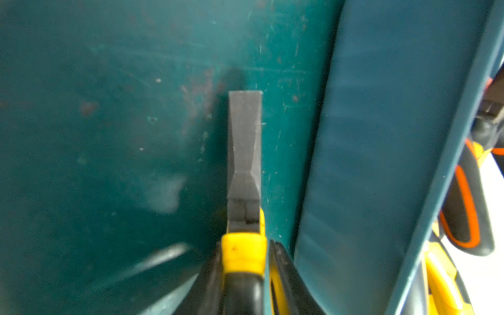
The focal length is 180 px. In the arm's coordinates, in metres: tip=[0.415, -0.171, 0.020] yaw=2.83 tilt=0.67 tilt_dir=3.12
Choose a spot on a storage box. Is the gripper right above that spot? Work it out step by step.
Storage box: pixel (367, 163)
Spot straight below the gripper: (239, 241)
Gap right in the picture: about 0.049 m
Gap up in the picture: about 0.045 m
Picture right, in the arm's axes = (cos(yaw), sin(yaw)) = (cos(2.83), sin(2.83)) = (-0.952, 0.307)
Picture up, in the arm's axes = (-sin(yaw), cos(yaw)) = (-0.307, -0.952)
Move = gap right * picture right + gap up * picture up = 0.049 * (-0.952, 0.307) + 0.045 * (-0.307, -0.952) = (-0.060, -0.028) m
Goal = tip + move = (0.415, -0.171) + (-0.060, -0.028) = (0.355, -0.199) m
Distance to move = sqrt((-0.060)^2 + (-0.028)^2) = 0.066 m
Lined up (within 0.02 m)? 0.066 >= 0.02, so no
